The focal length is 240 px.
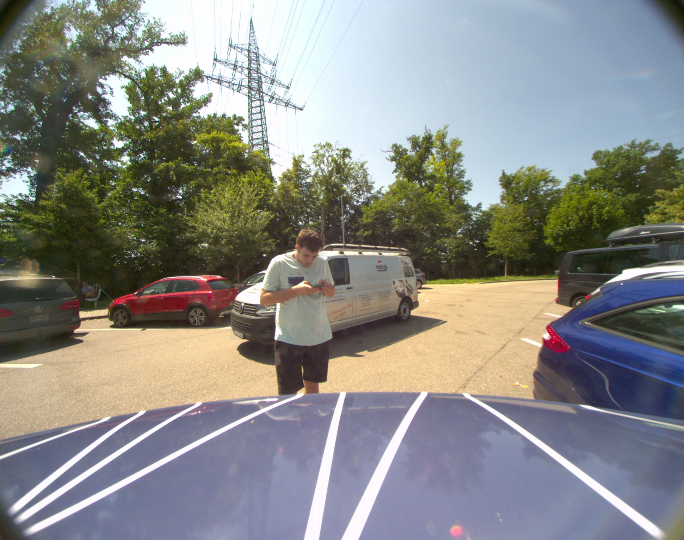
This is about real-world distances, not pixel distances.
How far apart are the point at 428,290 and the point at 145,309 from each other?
51.4 ft

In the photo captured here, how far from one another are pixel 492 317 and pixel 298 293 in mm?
7882

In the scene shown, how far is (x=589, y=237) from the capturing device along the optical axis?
24019 millimetres

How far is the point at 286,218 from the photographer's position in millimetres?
25115

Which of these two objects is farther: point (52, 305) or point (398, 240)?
point (398, 240)

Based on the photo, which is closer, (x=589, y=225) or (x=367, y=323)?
(x=367, y=323)

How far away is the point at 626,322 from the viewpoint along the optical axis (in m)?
1.46

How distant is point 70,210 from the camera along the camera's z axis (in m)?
12.0

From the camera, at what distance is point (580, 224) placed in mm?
23900

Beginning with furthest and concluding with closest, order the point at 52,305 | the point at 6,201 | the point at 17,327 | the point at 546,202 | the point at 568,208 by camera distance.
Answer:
the point at 546,202
the point at 568,208
the point at 6,201
the point at 52,305
the point at 17,327

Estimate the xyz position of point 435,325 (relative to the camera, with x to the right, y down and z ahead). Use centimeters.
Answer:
(264, 152, 688)

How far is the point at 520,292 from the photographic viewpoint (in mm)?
14201

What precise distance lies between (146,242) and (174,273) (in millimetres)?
5077

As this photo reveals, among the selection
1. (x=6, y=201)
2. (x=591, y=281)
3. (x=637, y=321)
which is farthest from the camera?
(x=6, y=201)

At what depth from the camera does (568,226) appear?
25394 millimetres

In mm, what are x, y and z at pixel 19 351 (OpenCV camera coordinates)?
(-7549, 1829, 5598)

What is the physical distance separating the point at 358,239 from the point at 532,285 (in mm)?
16469

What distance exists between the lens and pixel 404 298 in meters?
6.69

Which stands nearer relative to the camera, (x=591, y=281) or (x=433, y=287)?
(x=591, y=281)

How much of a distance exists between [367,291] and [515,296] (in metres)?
11.1

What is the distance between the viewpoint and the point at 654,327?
53.3 inches

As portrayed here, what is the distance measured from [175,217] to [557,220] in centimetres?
3766

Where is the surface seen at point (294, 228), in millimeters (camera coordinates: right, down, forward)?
(-5088, -4632, 25087)
